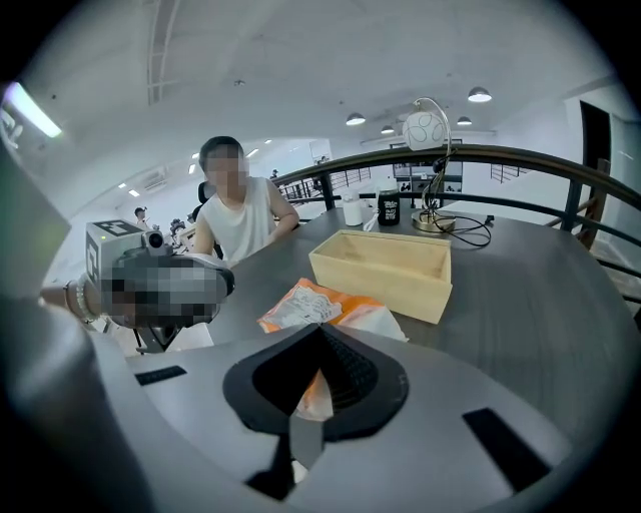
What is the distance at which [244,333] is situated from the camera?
0.785 feet

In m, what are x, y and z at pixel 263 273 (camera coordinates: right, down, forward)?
(-0.164, 0.059, 0.415)

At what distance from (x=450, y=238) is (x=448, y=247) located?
0.20 metres

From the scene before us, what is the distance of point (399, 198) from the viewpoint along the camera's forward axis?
0.46 m

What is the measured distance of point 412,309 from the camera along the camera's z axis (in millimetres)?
190

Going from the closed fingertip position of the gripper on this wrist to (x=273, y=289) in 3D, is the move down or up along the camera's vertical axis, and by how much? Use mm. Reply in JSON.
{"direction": "down", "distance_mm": 33}

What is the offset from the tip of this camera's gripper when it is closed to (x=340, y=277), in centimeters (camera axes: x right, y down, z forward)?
(3.9, -1.1, 15.0)

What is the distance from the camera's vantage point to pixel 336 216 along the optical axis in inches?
28.36

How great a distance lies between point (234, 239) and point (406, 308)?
77.0cm

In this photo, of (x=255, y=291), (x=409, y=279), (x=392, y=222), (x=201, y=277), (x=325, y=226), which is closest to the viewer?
(x=201, y=277)

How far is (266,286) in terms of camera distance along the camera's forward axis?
0.36m

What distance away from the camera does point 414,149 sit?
377mm

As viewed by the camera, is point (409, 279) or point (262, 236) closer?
point (409, 279)

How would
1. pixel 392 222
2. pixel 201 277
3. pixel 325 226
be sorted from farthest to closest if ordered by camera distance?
pixel 325 226, pixel 392 222, pixel 201 277

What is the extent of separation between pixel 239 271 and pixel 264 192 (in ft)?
1.46

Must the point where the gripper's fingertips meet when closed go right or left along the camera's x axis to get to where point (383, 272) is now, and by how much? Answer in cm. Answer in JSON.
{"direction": "right", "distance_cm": 9.0}

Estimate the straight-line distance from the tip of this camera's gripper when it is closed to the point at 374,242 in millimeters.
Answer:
239

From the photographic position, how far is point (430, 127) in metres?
0.29

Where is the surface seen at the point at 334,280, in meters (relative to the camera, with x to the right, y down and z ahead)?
(0.023, 0.050, 0.272)

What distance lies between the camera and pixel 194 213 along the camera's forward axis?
0.85m

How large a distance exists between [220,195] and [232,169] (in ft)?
0.47

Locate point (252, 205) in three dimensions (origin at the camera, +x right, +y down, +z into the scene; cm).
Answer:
(-33.8, -22.9, 69.4)

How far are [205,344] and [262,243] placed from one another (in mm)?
587

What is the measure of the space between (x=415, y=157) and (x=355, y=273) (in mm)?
672

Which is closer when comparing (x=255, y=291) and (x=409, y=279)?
(x=409, y=279)

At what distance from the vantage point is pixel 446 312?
0.608ft

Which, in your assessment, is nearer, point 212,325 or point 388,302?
point 388,302
